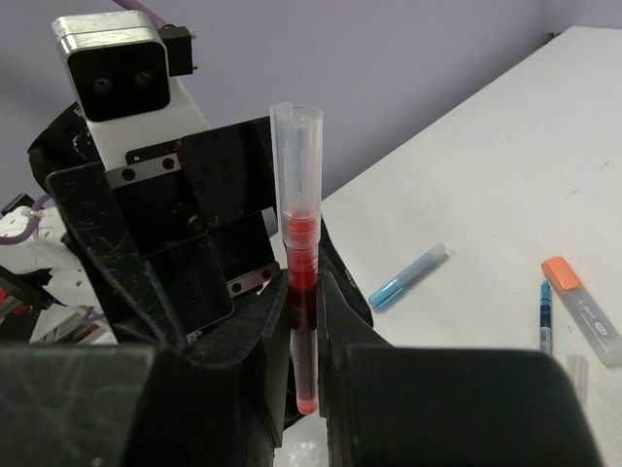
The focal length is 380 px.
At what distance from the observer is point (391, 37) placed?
2.136 feet

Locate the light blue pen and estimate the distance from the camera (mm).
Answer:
[408,277], 478 mm

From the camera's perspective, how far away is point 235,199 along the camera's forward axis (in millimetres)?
205

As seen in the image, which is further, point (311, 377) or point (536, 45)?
point (536, 45)

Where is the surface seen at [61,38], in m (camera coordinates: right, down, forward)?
(-0.106, -0.079, 0.155)

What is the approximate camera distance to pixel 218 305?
0.675 ft

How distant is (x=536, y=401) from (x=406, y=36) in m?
0.733

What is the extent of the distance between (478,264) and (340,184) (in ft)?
1.173

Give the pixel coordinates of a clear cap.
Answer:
[300, 243]

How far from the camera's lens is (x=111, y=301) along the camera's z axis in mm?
173

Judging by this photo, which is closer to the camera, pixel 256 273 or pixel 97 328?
pixel 256 273

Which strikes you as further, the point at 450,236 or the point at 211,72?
the point at 211,72

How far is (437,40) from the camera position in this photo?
68.2 centimetres

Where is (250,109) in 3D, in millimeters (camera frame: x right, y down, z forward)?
(-114, -199, 626)

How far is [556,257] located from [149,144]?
40.2 centimetres

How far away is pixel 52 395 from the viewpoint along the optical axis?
32mm

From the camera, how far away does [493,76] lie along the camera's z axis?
758 mm

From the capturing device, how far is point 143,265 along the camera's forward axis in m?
0.158

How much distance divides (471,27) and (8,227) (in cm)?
76.9
